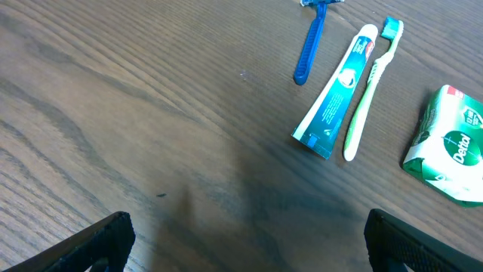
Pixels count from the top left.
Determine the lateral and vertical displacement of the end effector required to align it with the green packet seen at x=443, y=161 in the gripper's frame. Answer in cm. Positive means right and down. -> [14, 2]
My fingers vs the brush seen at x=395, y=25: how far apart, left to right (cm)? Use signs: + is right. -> 16
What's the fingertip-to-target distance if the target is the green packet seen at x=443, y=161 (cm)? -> 16
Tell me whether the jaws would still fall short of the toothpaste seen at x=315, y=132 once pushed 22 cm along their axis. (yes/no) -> no
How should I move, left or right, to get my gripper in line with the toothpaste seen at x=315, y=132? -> right
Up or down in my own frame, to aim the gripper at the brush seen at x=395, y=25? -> up
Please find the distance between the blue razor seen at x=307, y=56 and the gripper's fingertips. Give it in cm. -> 18
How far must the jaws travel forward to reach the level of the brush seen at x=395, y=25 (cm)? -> 21
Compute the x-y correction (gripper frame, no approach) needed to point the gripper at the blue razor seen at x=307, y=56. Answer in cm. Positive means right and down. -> [6, -4]
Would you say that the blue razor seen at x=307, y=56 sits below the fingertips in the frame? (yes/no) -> no
